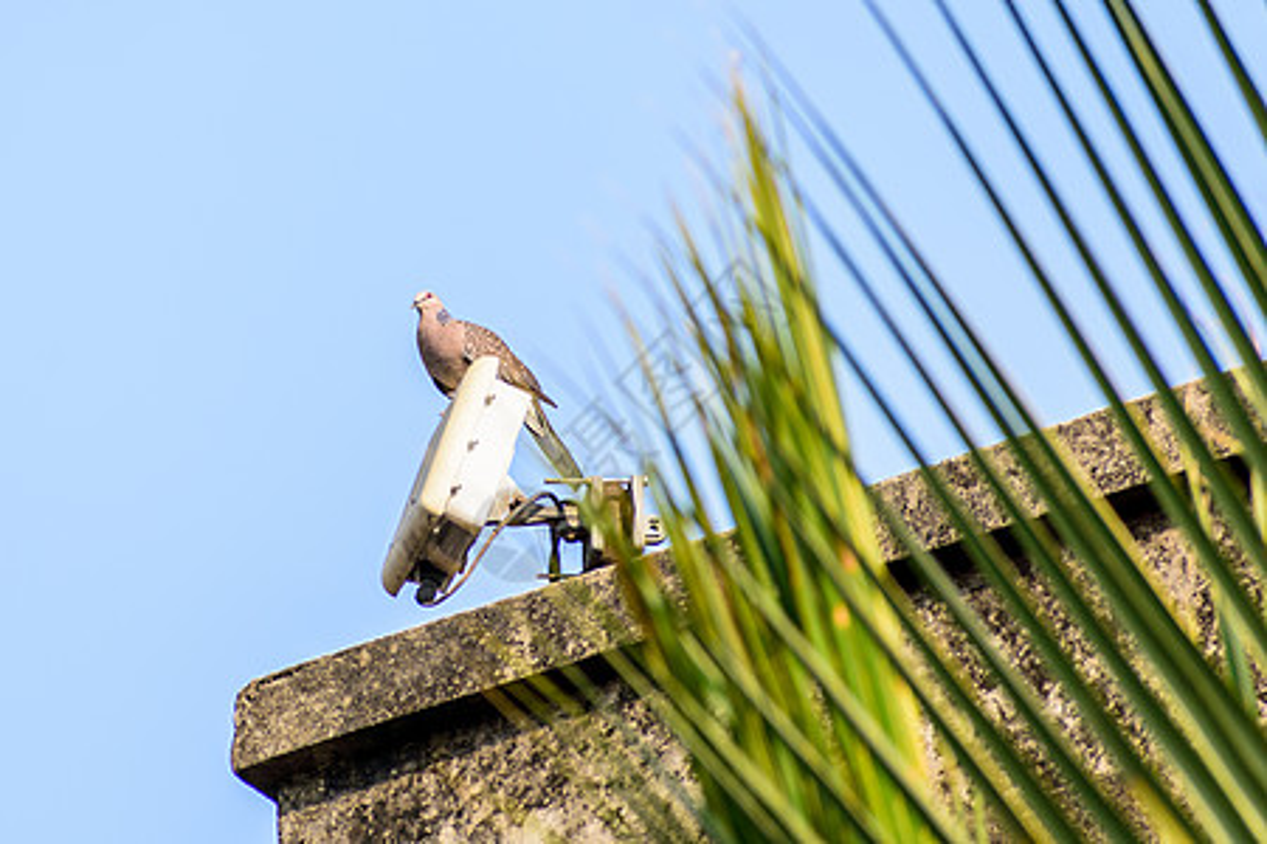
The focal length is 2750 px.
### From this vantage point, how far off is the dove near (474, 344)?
324.8cm

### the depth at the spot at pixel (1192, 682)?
107.8cm

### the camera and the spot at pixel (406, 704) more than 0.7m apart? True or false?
true

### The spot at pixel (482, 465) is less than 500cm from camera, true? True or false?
true

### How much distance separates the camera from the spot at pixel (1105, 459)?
153.8cm

